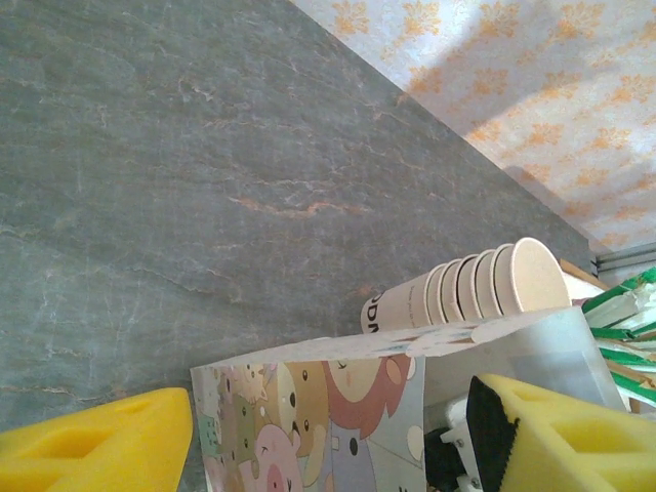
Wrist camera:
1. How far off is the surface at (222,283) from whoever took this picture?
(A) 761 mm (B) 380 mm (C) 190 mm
(B) 380 mm
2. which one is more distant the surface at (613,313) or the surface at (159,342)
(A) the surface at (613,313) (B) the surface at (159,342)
(A) the surface at (613,313)
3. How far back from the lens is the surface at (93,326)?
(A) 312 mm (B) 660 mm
(A) 312 mm
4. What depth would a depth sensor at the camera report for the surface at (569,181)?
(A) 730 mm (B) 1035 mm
(A) 730 mm
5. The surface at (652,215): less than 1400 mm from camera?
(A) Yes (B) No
(A) Yes
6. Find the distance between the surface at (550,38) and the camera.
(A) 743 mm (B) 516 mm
(B) 516 mm
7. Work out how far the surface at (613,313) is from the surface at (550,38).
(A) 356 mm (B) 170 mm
(A) 356 mm
